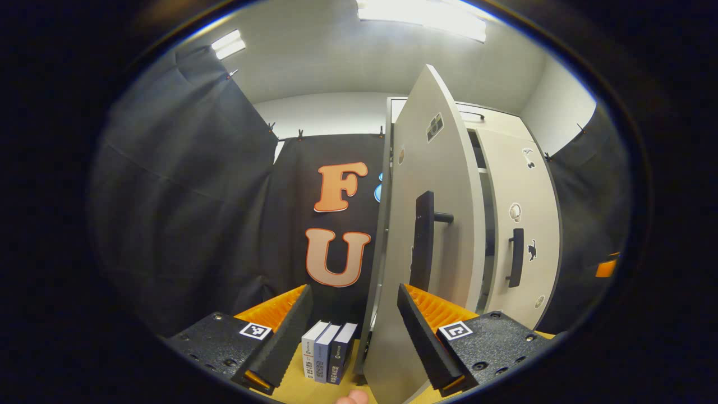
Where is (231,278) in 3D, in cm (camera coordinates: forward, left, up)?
(56.2, 53.5, -35.9)

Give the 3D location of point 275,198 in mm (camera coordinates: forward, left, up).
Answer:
(924, 455, 35)

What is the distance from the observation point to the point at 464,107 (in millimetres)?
443

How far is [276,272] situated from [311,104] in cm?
217.0

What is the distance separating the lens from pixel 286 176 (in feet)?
3.227

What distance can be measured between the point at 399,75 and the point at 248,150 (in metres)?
1.972

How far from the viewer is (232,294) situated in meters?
0.539

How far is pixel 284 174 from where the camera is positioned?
3.242 feet

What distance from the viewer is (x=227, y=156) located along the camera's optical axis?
1.927 feet

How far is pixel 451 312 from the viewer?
0.265ft

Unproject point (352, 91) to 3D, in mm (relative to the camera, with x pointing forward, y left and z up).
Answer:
(1940, 58, 1697)

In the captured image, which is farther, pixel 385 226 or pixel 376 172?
pixel 376 172

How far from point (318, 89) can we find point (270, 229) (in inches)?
86.32

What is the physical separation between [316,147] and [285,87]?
181.0cm

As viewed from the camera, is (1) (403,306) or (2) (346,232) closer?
(1) (403,306)

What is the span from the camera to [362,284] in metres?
0.763

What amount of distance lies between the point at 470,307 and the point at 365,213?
764mm

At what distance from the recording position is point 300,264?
0.832 meters

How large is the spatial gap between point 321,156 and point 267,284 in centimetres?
86.3

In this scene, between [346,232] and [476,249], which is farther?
[346,232]

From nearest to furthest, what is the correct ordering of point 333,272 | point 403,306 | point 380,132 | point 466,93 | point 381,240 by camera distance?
point 403,306 < point 381,240 < point 333,272 < point 380,132 < point 466,93

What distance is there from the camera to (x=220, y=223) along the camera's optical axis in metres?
0.552

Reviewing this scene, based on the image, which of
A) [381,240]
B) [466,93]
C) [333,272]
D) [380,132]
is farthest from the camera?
[466,93]
